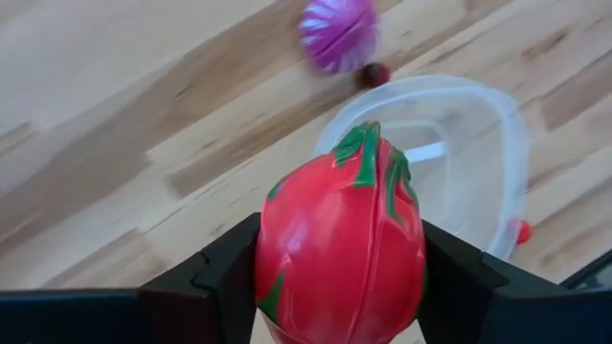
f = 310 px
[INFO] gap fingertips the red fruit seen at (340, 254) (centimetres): 3.7
